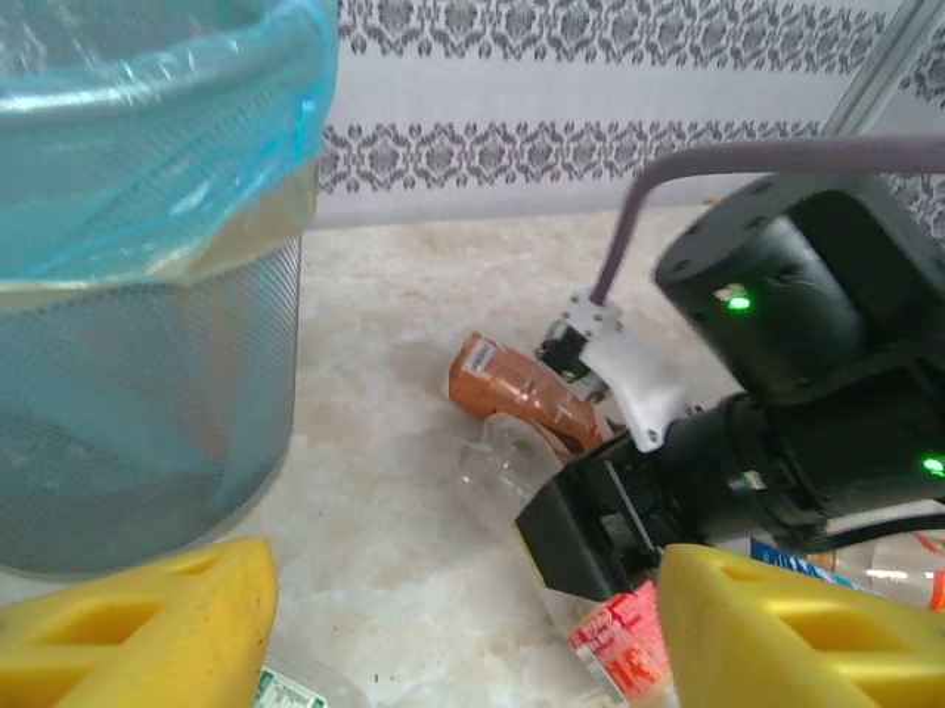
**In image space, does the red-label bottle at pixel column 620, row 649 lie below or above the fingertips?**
Below

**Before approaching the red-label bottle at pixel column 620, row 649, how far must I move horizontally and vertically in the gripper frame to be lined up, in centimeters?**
Right 7.8 centimeters / down 18.7 centimeters

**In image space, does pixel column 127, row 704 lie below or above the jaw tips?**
Below

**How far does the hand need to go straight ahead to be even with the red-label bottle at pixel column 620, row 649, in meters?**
0.128 meters

